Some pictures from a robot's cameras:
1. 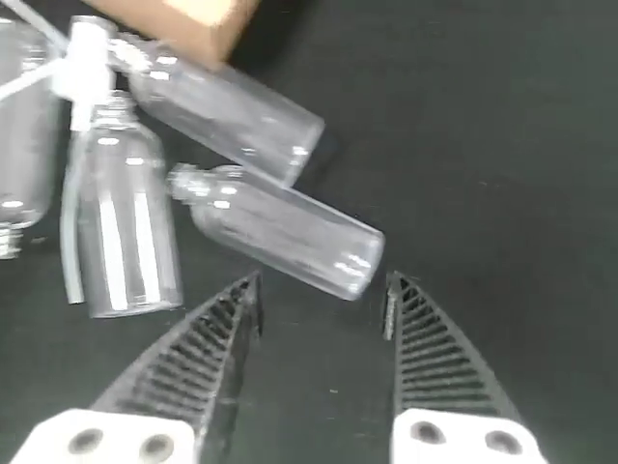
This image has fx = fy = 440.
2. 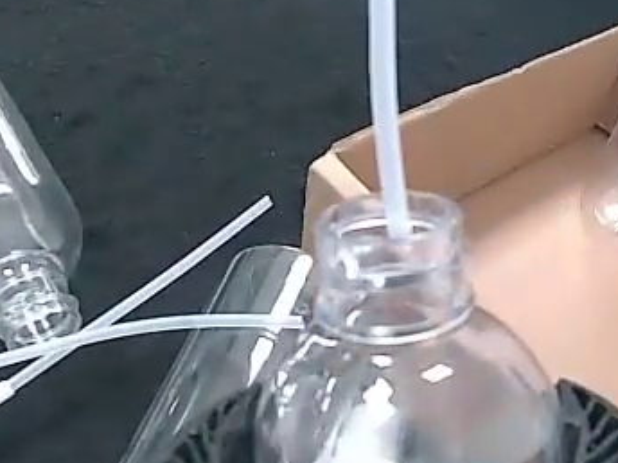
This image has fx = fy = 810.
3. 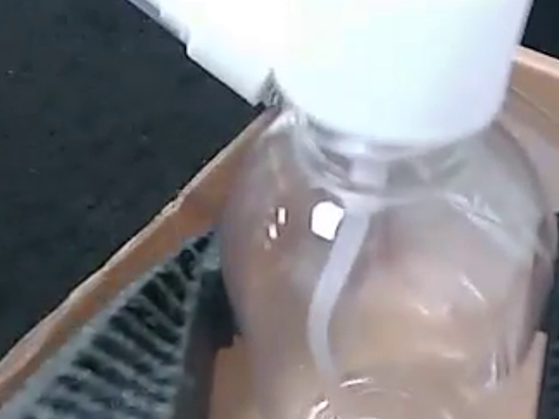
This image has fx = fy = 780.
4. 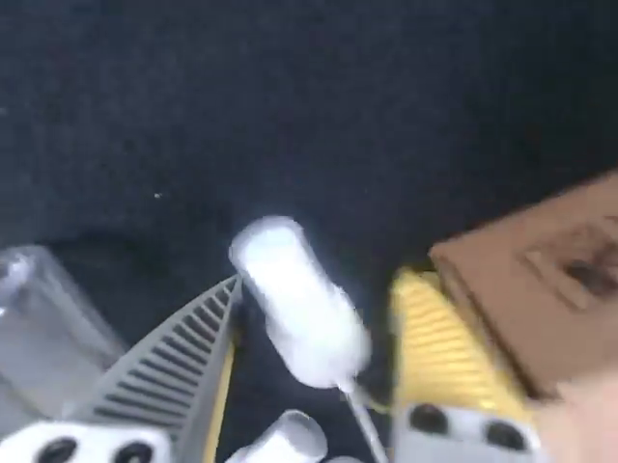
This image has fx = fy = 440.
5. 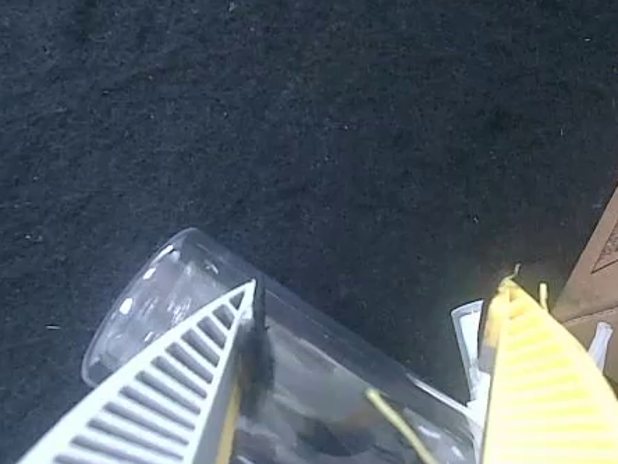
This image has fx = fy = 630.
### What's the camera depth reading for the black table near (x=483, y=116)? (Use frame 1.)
It's roughly 27.0 centimetres from the lens.

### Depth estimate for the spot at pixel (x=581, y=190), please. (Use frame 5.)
19.8 centimetres.

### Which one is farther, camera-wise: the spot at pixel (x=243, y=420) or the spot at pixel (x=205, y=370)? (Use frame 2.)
It's the spot at pixel (x=205, y=370).

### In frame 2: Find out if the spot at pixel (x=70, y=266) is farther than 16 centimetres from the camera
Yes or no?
Yes.

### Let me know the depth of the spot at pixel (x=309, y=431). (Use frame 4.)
That's 14.1 centimetres.

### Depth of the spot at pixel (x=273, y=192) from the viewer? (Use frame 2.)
It's 25.4 centimetres away.

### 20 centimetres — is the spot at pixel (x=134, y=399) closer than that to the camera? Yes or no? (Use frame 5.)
Yes.

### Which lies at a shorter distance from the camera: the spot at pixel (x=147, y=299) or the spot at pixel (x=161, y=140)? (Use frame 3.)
The spot at pixel (x=147, y=299), it seems.

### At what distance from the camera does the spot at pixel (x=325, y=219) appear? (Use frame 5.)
18.4 centimetres, roughly.

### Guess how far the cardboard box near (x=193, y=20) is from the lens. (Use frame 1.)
Maybe 19.9 centimetres.

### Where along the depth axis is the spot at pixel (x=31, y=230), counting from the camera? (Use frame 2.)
I'd say 22.1 centimetres.

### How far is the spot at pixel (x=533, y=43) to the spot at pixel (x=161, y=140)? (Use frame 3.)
It comes to 11.7 centimetres.

